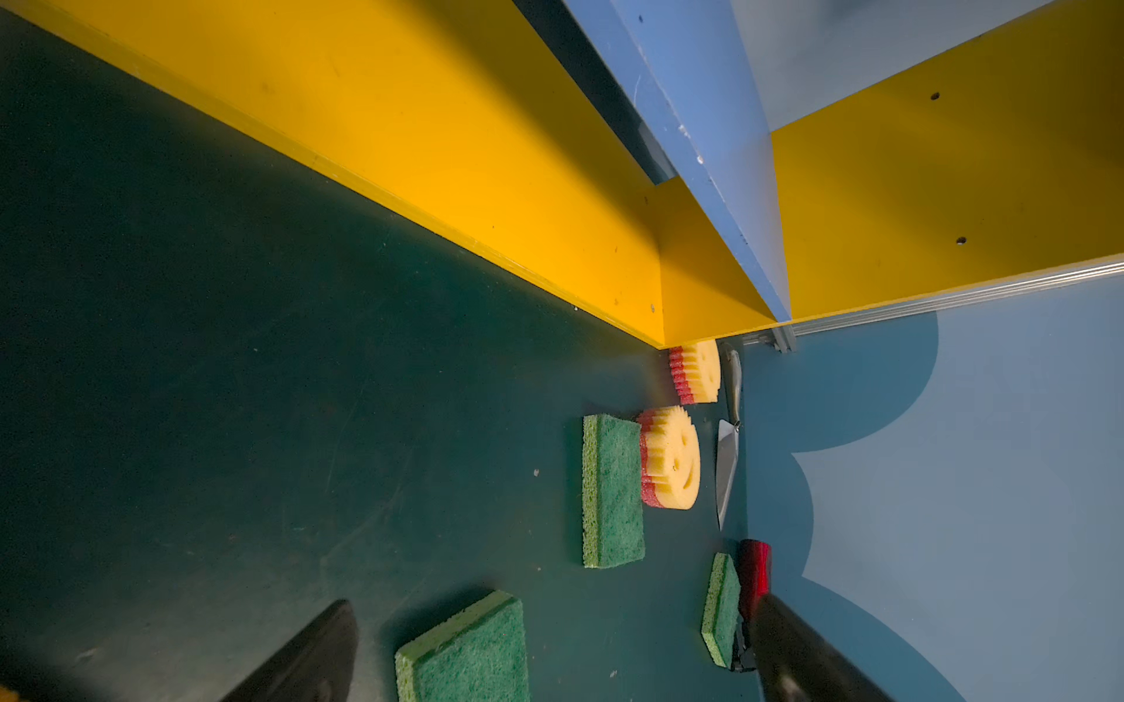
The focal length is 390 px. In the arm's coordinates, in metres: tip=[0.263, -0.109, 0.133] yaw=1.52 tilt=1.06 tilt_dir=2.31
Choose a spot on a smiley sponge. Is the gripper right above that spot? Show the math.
Smiley sponge: pixel (669, 455)
Spot straight below the gripper: (317, 559)
Gap right in the picture ~ 0.293 m
Gap up in the picture ~ 0.051 m
Picture right, in the arm's axes = (cos(yaw), sin(yaw)) = (cos(1.52), sin(1.52)) = (0.051, 0.999)
Picture up, in the arm's axes = (-sin(yaw), cos(yaw)) = (-0.999, 0.051)
Move = gap right * picture right + gap up * picture up = 0.293 * (0.051, 0.999) + 0.051 * (-0.999, 0.051) = (-0.036, 0.295) m
Goal = tip + move = (0.263, -0.109) + (-0.036, 0.295) = (0.227, 0.186) m
Length of the move = sqrt((-0.036)**2 + 0.295**2) = 0.297 m
Lined up (within 0.02 m)? 0.297 >= 0.02, so no
